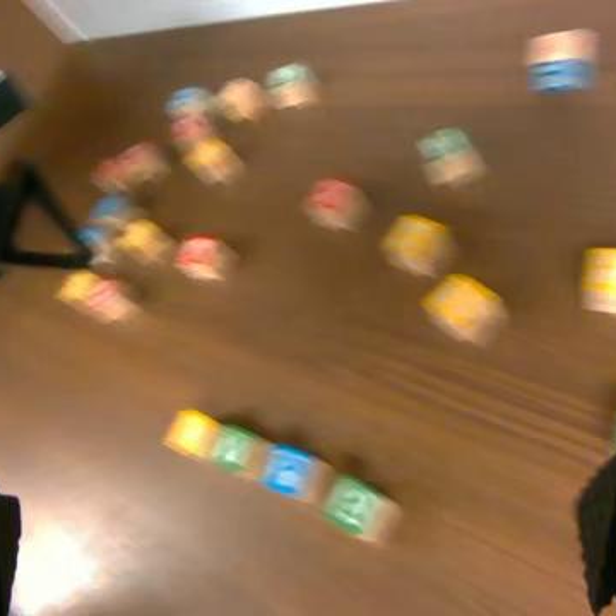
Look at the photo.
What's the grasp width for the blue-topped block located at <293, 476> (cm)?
3 centimetres

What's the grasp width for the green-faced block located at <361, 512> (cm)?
5 centimetres

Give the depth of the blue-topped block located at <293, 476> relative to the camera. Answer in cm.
38 centimetres

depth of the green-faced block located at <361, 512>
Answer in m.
0.37 metres

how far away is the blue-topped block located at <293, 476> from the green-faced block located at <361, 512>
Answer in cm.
5 centimetres

